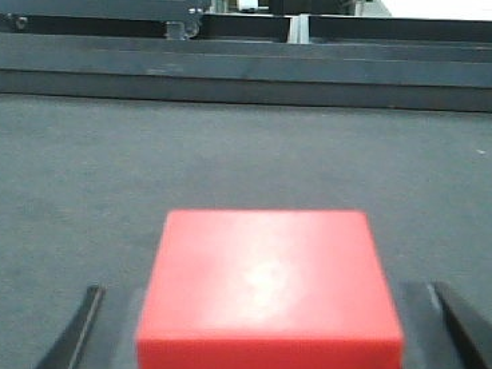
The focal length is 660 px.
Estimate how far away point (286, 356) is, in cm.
8.2
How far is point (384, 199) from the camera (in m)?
0.723
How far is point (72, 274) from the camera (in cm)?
57.3
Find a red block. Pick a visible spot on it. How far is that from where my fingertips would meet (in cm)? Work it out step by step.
Where the fingertips would meet: at (257, 313), depth ≈ 12.0 cm
Red block: at (272, 337), depth ≈ 8.1 cm
Ahead = object depth - fingertip depth = 8.1 - 12.0 = -3.9 cm
Right of the fingertips ≈ 0.2 cm
Down from the fingertips ≈ -0.7 cm
Distance = √(ahead² + right² + down²) = √((-3.9)² + 0.2² + (-0.7)²) = 4.0 cm
